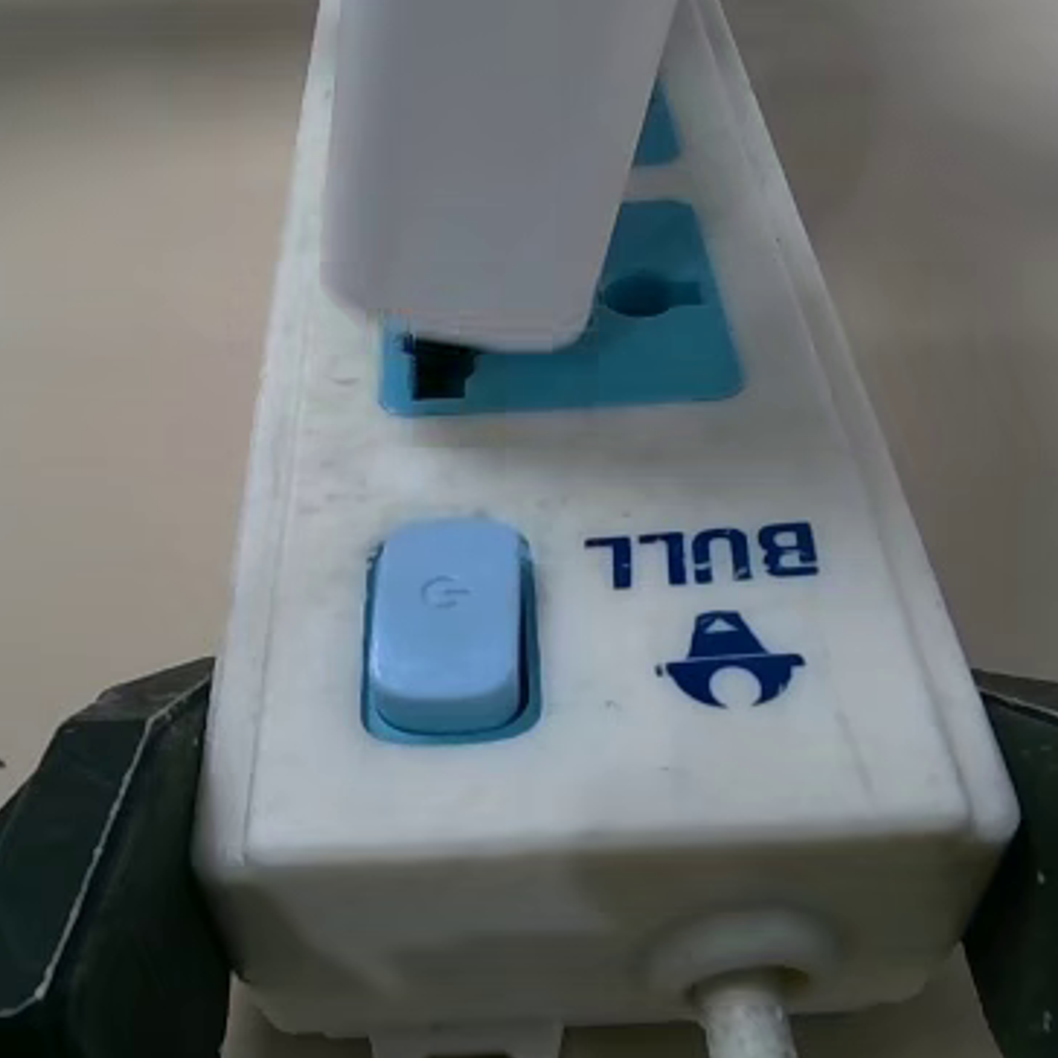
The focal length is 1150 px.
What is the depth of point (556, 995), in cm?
8.4
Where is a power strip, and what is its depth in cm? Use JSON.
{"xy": [748, 777], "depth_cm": 7.4}
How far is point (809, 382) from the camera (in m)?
0.097
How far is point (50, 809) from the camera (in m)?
0.069
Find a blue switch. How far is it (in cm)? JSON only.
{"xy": [443, 667], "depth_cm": 7.6}
